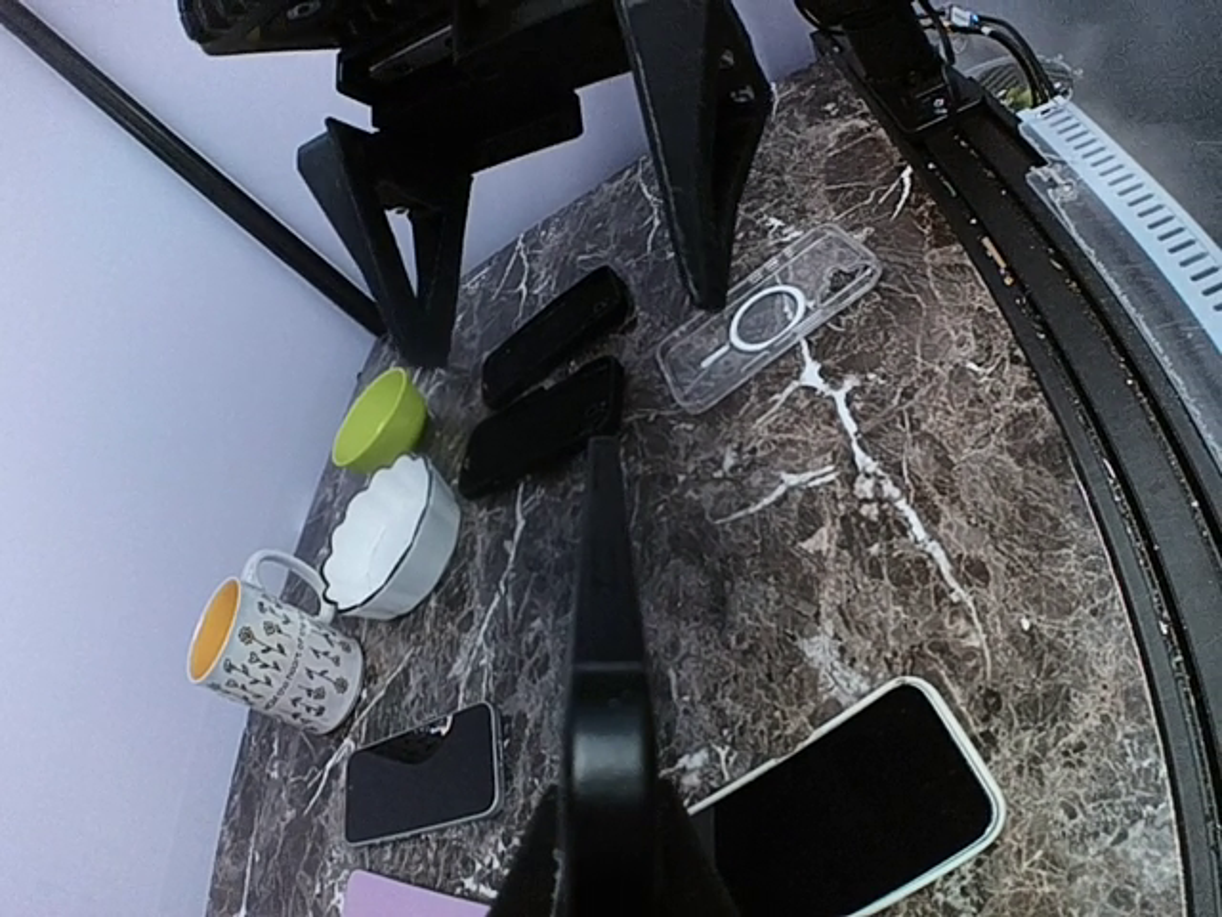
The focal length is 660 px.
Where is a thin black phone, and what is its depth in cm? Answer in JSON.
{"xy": [430, 778], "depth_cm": 35.4}
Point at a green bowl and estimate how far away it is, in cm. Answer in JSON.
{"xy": [375, 444], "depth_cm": 56.9}
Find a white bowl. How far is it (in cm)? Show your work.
Pixel: (388, 514)
Edge pixels: (352, 616), (435, 470)
Size in the image = √((435 − 352)² + (616 − 470)²) = 168 px
Actual size ≈ 12.5 cm
Distance = focal length × actual size ÷ size in the image = 660 × 12.5 ÷ 168 = 49.1 cm
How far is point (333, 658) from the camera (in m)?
0.446
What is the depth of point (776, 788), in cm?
23.0
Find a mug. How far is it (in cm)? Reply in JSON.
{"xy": [270, 654], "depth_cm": 40.5}
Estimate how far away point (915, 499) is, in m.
0.271
